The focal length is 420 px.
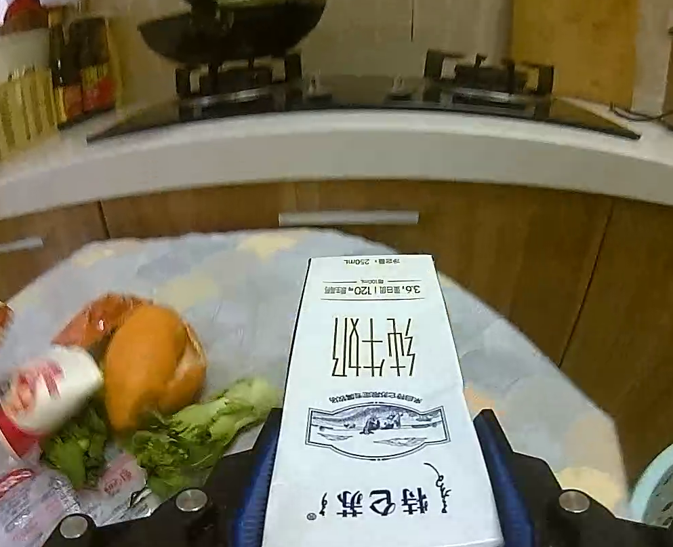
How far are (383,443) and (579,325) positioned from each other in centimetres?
50.5

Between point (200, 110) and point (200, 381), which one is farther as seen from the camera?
point (200, 110)

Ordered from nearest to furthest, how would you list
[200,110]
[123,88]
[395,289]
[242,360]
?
[395,289] < [242,360] < [200,110] < [123,88]

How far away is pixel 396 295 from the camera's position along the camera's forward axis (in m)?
0.150

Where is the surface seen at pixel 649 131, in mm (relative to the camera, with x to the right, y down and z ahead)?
(485, -246, 500)

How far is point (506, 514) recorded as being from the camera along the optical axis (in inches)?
2.82

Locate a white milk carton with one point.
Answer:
[380, 395]

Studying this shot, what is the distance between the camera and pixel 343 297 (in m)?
0.152

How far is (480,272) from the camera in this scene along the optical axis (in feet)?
1.510

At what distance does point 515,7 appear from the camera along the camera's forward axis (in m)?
0.706

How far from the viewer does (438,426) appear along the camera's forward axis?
0.319ft

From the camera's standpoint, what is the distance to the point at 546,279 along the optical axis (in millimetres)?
457

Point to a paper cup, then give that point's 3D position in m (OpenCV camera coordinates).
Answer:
[41,395], at (-0.167, 0.061, 0.182)

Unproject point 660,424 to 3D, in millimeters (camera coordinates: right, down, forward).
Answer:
(632, 283, 596)

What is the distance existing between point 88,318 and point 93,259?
0.185m

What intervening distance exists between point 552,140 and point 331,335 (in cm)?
34.9

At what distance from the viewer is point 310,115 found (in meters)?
0.428

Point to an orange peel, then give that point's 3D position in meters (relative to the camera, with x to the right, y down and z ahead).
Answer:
(153, 358), at (-0.108, 0.047, 0.225)

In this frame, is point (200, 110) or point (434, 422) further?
point (200, 110)

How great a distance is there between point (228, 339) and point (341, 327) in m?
0.183
